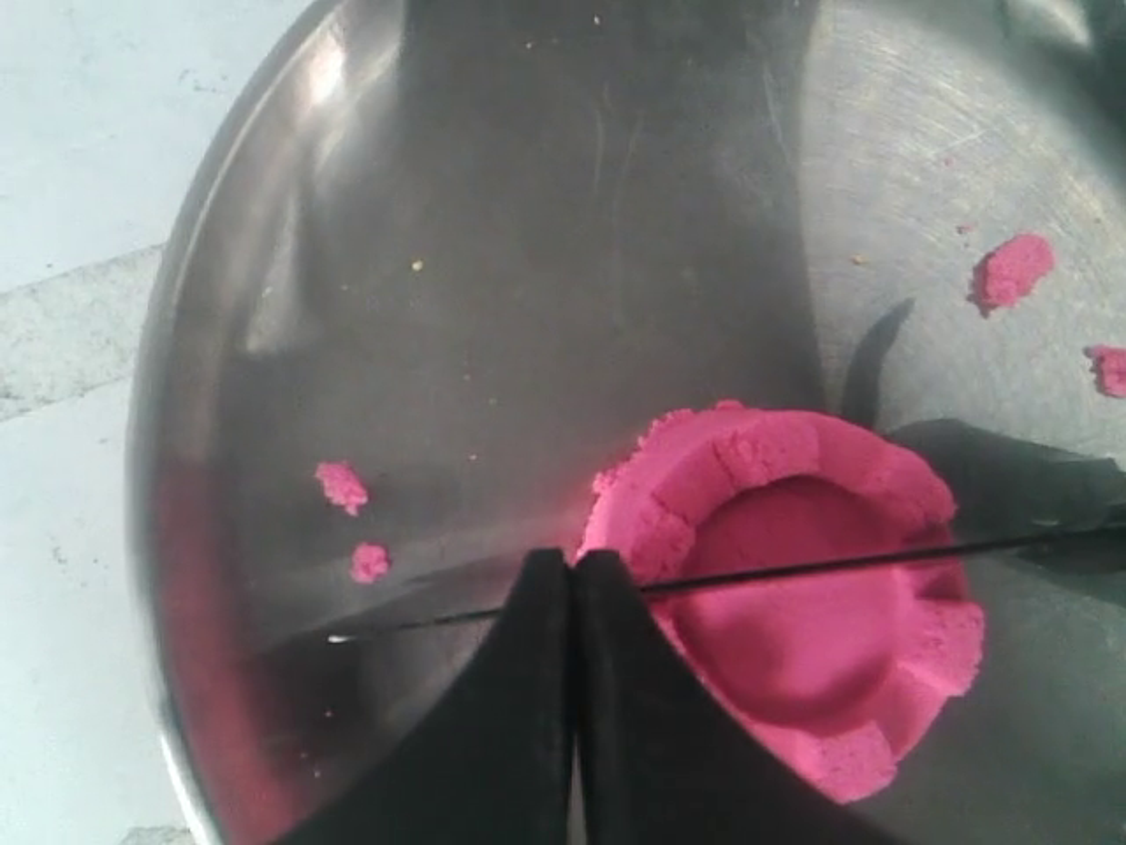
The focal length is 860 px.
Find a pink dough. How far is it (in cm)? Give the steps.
Location: (342, 484)
Edge pixels: (319, 463), (362, 505)
Apparent span = √((362 - 319)² + (505 - 463)²) = 60 px
Actual span ≈ 1.1 cm
Distance from the camera = focal length × actual span / apparent span = 860 × 1.1 / 60 = 15.8 cm
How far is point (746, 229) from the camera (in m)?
0.184
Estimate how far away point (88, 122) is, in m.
0.156
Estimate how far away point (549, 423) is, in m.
0.166
